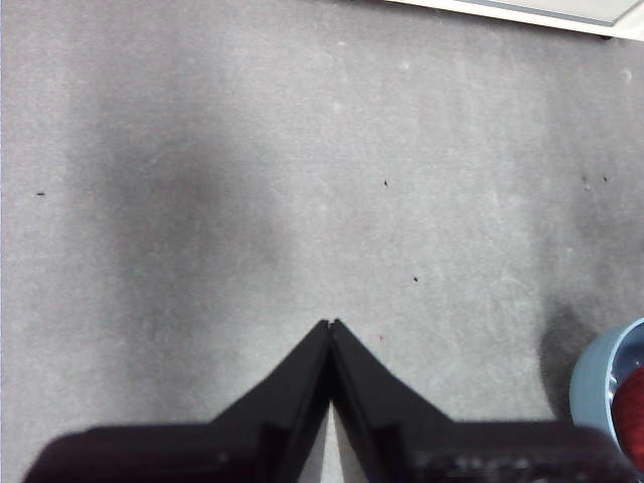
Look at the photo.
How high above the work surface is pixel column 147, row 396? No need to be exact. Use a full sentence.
Relative to the work surface, the height of pixel column 147, row 396 is 0 in.
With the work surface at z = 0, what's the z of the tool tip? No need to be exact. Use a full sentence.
The tool tip's height over the work surface is 6 in.
